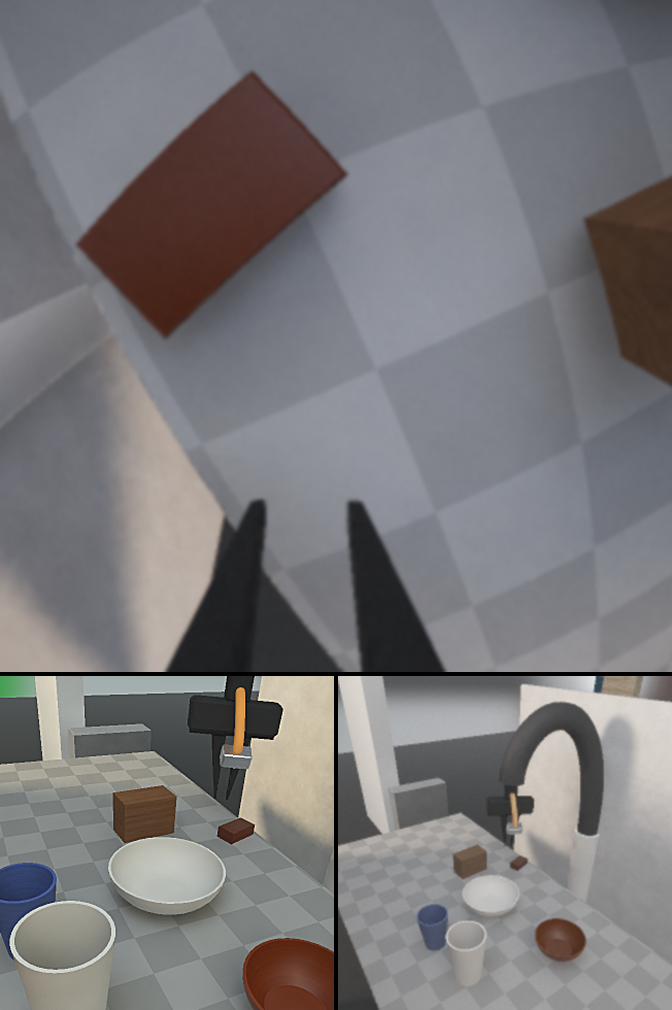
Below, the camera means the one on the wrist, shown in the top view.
<question>I'm trying to aim at the block at [208, 203] — tell me the sideways and up/down shift.</question>
<answer>Left 20 millimetres and up 63 millimetres.</answer>
<question>The block at [208, 203]: how far in front of the fingers, along the direction the hand points?</question>
<answer>17 millimetres.</answer>
